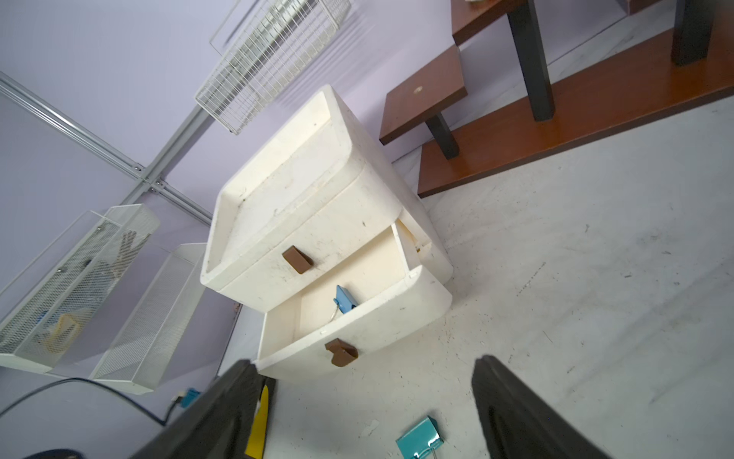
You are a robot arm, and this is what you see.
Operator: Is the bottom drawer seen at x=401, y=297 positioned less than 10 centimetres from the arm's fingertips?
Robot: No
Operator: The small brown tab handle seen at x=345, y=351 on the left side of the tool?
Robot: Yes
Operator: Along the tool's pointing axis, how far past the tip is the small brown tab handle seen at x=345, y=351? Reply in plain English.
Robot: Counting only the direction the gripper points, the small brown tab handle seen at x=345, y=351 is ahead of the jaw tips by 14.8 centimetres.
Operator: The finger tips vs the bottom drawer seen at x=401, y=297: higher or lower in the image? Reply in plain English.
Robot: In the image, the finger tips appear lower than the bottom drawer seen at x=401, y=297.
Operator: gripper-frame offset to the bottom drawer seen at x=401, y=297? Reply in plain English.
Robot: The TCP reaches the bottom drawer seen at x=401, y=297 after a tool-frame translation of 3.9 centimetres to the right, 9.7 centimetres down and 14.9 centimetres forward.
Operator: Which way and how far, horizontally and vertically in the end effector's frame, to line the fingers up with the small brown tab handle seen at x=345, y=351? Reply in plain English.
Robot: In the tool frame, pointing the fingers straight at the small brown tab handle seen at x=345, y=351 calls for a shift of 2.2 centimetres to the left and 17.3 centimetres down.
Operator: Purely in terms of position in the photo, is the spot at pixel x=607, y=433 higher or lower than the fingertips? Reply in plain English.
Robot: In the photo, the spot at pixel x=607, y=433 appears lower than the fingertips.
